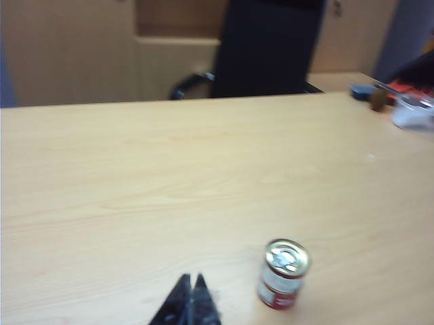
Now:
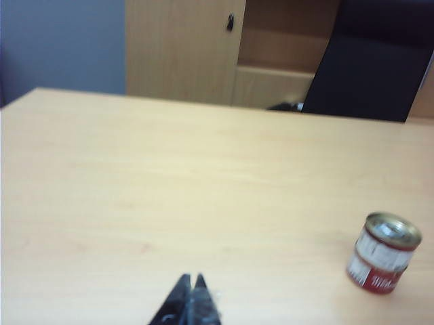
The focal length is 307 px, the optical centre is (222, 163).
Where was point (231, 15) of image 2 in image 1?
out of view
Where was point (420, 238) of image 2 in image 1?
[309, 264]
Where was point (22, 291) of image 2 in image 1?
out of view
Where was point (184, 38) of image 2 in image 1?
[68, 12]
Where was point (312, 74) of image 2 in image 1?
[216, 40]
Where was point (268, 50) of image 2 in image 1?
[168, 13]
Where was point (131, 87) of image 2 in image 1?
[15, 75]
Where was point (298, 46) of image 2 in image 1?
[198, 7]
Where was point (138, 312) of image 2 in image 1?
out of view
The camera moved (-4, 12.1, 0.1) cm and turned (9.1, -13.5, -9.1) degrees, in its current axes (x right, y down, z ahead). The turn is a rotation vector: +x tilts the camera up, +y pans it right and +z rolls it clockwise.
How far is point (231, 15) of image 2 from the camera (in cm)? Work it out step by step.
Same point in image 1: out of view, so can't triangulate
Depth by eye ≈ 143.9 cm
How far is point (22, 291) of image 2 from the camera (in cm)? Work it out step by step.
Same point in image 1: out of view, so can't triangulate
Depth by eye ≈ 28.5 cm
